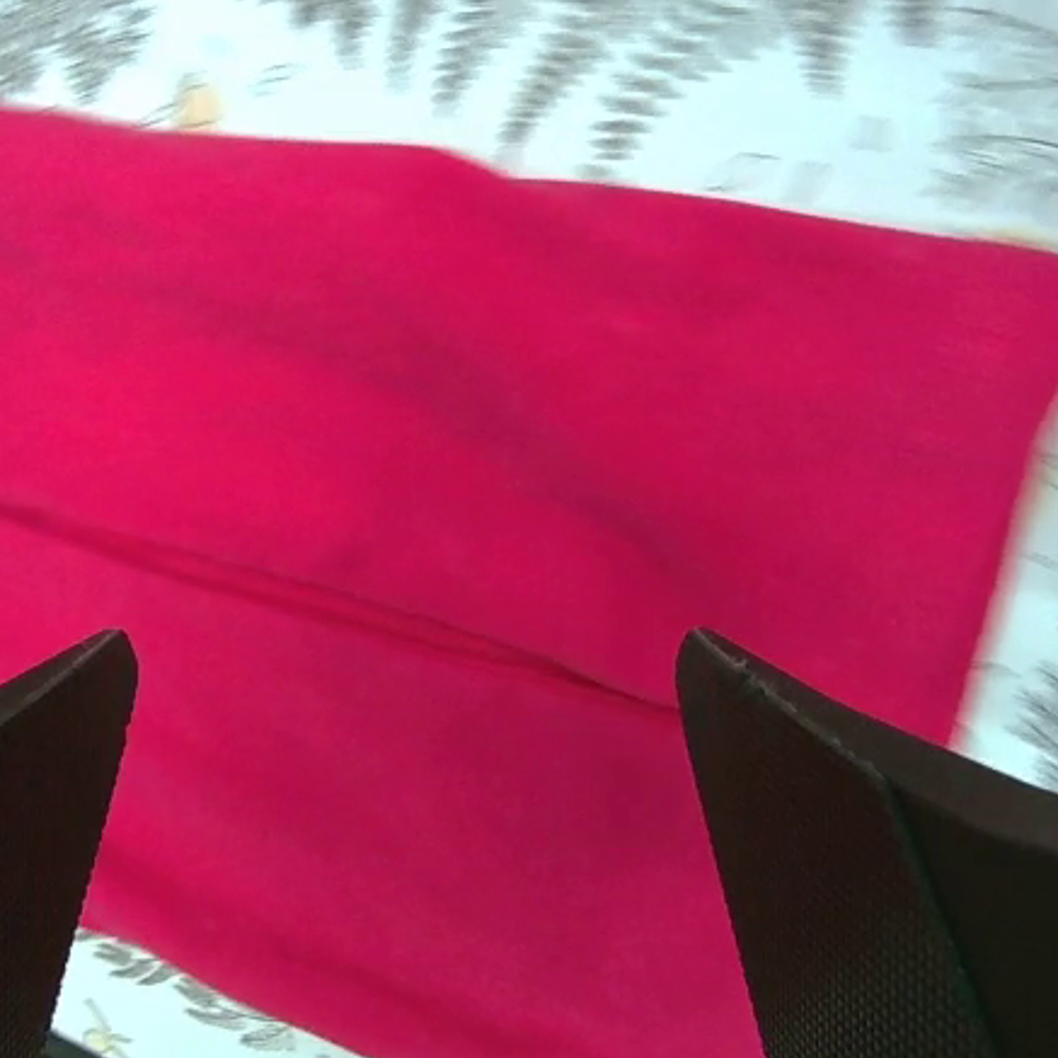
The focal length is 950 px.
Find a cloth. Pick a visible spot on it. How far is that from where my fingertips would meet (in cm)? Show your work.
Where the fingertips would meet: pixel (403, 651), depth ≈ 14.9 cm
Cloth: pixel (403, 439), depth ≈ 22.9 cm
Forward = object depth - fingertip depth = 22.9 - 14.9 = 8.0 cm
Right of the fingertips ≈ -0.1 cm
Down from the fingertips ≈ -4.1 cm
Distance = sqrt(forward^2 + right^2 + down^2) = sqrt(8.0^2 + (-0.1)^2 + (-4.1)^2) = 9.0 cm
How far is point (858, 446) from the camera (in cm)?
20.3
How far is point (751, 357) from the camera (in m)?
0.21
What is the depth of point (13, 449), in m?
0.26
